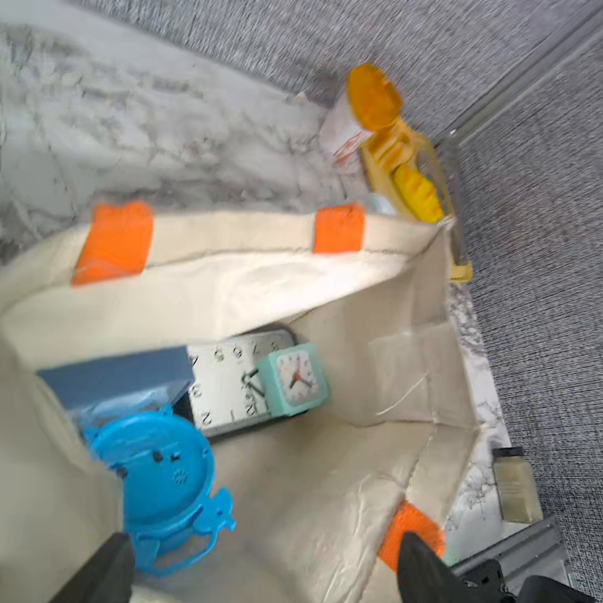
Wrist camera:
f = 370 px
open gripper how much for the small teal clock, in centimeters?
6.5 cm
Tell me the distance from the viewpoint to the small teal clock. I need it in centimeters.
38.2 cm
